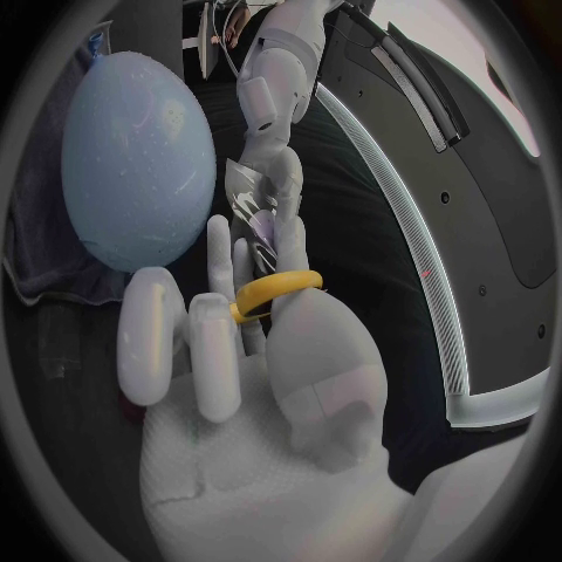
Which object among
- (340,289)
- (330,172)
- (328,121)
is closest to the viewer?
(340,289)

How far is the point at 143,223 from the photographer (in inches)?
3.62

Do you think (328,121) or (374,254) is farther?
(328,121)

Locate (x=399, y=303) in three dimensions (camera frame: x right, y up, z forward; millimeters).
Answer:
(862, -131, 903)

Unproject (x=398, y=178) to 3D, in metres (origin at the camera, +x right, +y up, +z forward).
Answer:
(1.136, 0.762, 1.091)

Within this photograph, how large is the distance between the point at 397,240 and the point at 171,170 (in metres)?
1.518

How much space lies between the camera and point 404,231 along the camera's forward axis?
1.115 meters

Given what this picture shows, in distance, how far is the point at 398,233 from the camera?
44.81 inches

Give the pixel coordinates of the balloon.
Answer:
(138, 158)

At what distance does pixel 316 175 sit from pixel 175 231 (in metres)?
1.253

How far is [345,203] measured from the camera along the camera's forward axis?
3.571ft

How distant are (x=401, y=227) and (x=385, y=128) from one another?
2.885 ft

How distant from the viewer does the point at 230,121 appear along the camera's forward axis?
3.879 ft

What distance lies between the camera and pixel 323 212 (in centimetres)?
100.3

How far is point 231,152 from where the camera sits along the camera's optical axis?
101.2 cm

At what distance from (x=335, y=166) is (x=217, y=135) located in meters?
1.069

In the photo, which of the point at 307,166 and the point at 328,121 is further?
the point at 328,121

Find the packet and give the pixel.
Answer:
[255,210]

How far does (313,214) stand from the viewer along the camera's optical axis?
0.976 meters
